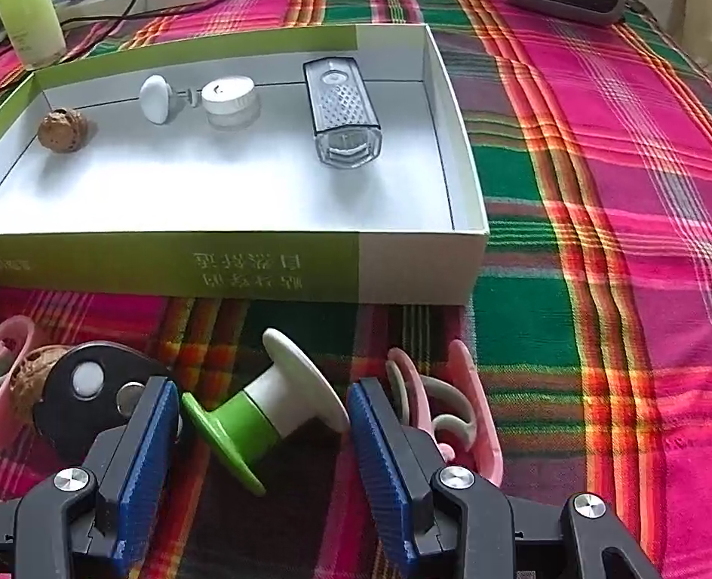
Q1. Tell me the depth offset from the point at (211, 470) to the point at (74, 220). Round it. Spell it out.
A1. six centimetres

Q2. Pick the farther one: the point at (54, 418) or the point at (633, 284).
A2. the point at (633, 284)

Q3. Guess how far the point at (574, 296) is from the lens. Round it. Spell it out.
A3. sixteen centimetres

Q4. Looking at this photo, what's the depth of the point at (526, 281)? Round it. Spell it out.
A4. sixteen centimetres

